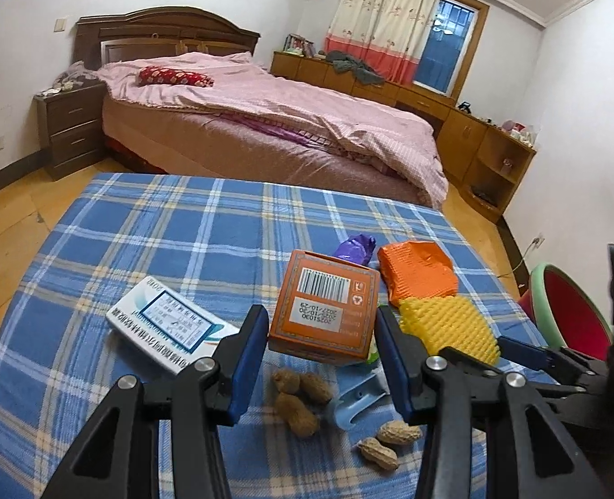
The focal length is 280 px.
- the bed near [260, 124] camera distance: 0.924 m
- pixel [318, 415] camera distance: 0.151 m
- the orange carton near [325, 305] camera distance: 0.114 m
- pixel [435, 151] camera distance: 1.311 m
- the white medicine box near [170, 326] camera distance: 0.155 m
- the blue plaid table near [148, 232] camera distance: 0.243 m
